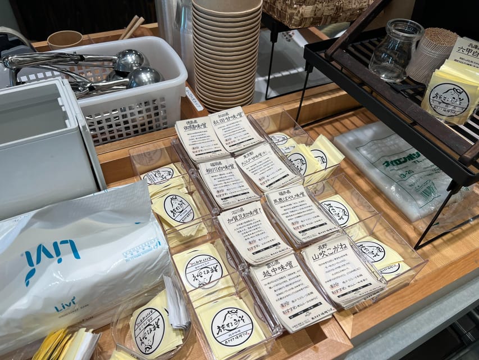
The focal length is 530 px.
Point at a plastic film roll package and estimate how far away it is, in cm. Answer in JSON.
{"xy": [396, 169], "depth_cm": 91.2}
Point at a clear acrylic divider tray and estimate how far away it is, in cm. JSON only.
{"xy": [380, 254], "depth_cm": 79.3}
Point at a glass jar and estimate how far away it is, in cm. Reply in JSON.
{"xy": [396, 49], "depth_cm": 83.9}
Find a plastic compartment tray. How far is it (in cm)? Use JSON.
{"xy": [195, 192], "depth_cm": 83.7}
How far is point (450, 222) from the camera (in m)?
0.85
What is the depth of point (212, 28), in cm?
86.1
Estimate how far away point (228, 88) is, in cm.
94.2
